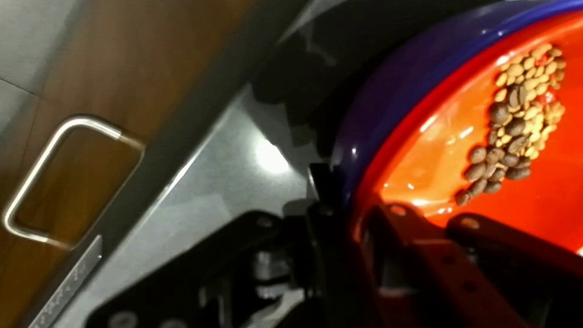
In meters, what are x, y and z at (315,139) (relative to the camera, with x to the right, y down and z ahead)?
(0.010, -0.010, 0.186)

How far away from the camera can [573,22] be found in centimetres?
11.5

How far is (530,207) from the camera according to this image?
20.6 centimetres

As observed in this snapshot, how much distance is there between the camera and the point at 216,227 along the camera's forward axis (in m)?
0.198

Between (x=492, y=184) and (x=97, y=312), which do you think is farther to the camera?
(x=492, y=184)

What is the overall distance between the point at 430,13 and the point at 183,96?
0.115 meters

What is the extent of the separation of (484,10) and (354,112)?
0.158 ft

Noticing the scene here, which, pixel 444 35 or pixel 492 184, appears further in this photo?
pixel 492 184

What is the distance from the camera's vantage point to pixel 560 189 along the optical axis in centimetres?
20.0

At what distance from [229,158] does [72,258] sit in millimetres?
109

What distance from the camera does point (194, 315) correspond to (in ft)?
0.289

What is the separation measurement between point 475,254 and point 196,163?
0.105 metres

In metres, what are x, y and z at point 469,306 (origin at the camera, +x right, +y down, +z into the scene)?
(0.034, 0.027, 0.086)

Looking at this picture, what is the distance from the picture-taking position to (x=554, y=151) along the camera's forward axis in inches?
7.79

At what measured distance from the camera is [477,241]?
119 millimetres

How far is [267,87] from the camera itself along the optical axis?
0.164m

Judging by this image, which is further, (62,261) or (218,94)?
(62,261)

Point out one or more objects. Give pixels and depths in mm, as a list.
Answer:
- bowl [580, 178]: 195 mm
